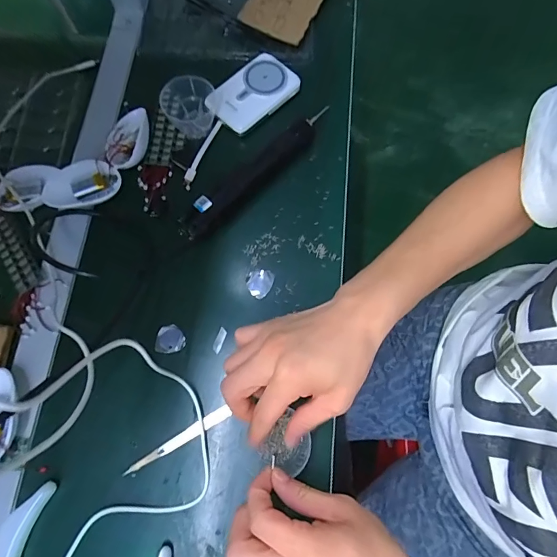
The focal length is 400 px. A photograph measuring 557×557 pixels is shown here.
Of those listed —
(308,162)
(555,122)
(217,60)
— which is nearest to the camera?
(555,122)

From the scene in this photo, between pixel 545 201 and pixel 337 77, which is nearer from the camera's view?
pixel 545 201

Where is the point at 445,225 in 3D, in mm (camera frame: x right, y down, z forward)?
(147, -47, 348)

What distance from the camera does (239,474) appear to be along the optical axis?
1.269 feet

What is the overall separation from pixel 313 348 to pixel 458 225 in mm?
169

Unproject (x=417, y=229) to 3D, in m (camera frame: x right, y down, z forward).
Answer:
(0.125, -0.044, 0.357)

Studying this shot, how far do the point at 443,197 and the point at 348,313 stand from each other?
15.1 cm

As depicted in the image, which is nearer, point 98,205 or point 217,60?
point 98,205

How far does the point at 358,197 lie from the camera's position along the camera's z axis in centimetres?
145.5

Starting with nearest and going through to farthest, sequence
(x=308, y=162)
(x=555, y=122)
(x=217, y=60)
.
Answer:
(x=555, y=122), (x=308, y=162), (x=217, y=60)

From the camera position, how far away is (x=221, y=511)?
1.243ft

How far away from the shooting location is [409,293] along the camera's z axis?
0.34m

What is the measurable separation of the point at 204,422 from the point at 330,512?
15.3 cm

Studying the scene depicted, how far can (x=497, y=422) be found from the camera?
0.33 m

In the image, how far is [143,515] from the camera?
0.37 meters

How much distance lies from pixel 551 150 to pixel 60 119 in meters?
0.56

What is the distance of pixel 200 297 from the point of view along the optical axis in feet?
1.44

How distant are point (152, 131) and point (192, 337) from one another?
26.3 cm

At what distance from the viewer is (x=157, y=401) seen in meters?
0.41

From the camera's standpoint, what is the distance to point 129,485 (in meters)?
0.38

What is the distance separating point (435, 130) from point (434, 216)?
114.3 cm

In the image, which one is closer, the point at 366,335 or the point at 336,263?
the point at 366,335

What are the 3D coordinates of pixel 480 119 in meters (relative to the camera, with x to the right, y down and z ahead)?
(0.671, -0.527, 1.315)
